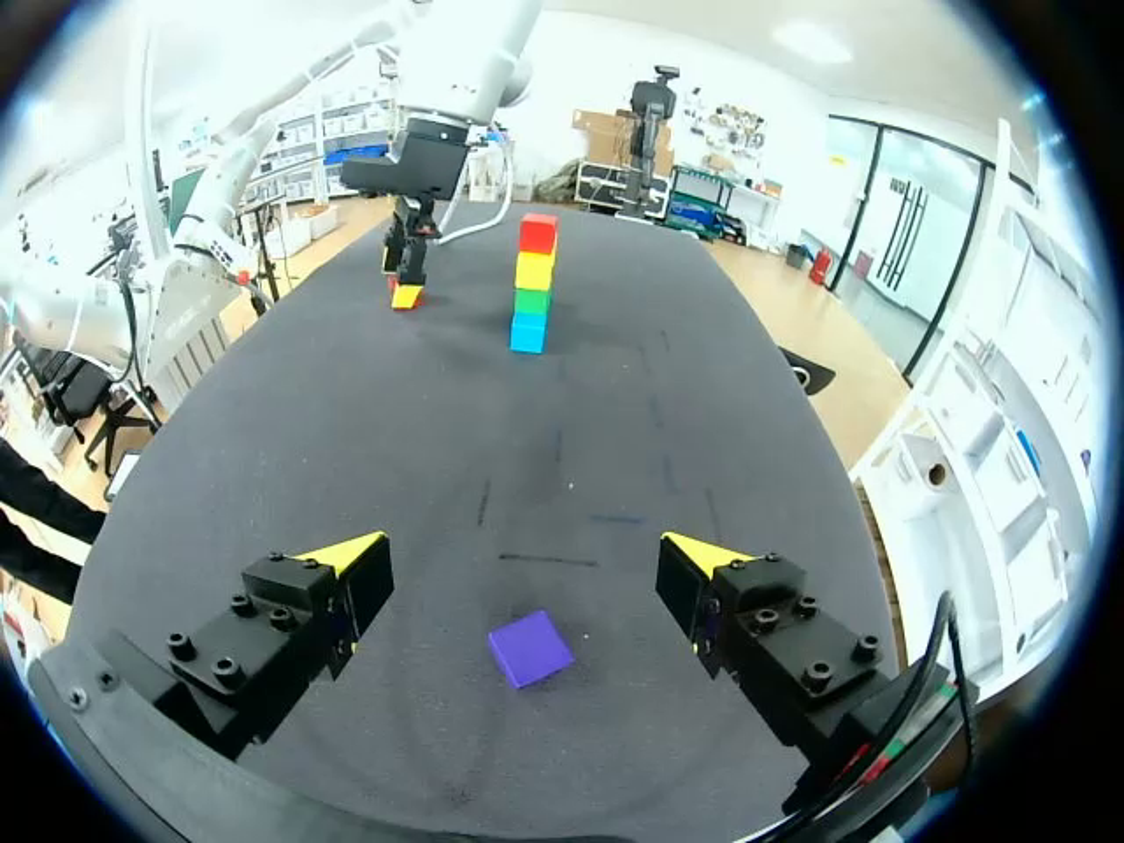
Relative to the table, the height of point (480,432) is 0.0 cm.
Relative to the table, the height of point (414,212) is 11.8 cm.
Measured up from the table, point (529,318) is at 3.1 cm.
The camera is 20.6 cm above the table.
